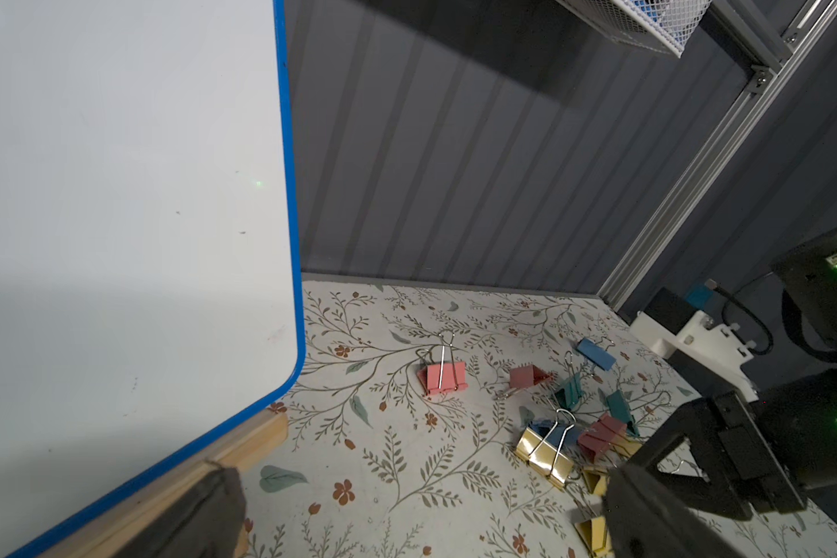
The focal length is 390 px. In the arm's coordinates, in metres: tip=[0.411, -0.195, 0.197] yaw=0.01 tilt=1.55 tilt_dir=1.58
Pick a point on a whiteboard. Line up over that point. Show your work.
Whiteboard: at (88, 324)
Going straight down, the gripper lands: below the picture
Error right in the picture ≈ -0.114 m
Error up in the picture ≈ 0.053 m
Picture right, in the arm's axes = (cos(yaw), sin(yaw)) = (cos(0.01), sin(0.01)) = (1.000, 0.010)
Picture up, in the arm's axes = (-sin(yaw), cos(yaw)) = (-0.010, 1.000)
Move = error right × picture right + error up × picture up = -0.114 × (1.000, 0.010) + 0.053 × (-0.010, 1.000) = (-0.115, 0.052) m
Goal = tip + move = (0.411, -0.195) + (-0.115, 0.052) = (0.296, -0.143) m
Length of the move = √((-0.115)² + 0.052²) = 0.126 m
Lined up already (within 0.02 m)? 0.126 ≥ 0.02, so no
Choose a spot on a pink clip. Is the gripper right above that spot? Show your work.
Pink clip: at (528, 375)
Going straight down, the gripper lands: below the picture
Error right in the picture ≈ 0.174 m
Error up in the picture ≈ 0.252 m
Picture right, in the arm's axes = (cos(yaw), sin(yaw)) = (cos(0.01), sin(0.01)) = (1.000, 0.010)
Picture up, in the arm's axes = (-sin(yaw), cos(yaw)) = (-0.010, 1.000)
Move = error right × picture right + error up × picture up = 0.174 × (1.000, 0.010) + 0.252 × (-0.010, 1.000) = (0.171, 0.254) m
Goal = tip + move = (0.411, -0.195) + (0.171, 0.254) = (0.582, 0.059) m
Length of the move = √(0.171² + 0.254²) = 0.306 m
Lined up (within 0.02 m)? 0.306 ≥ 0.02, so no
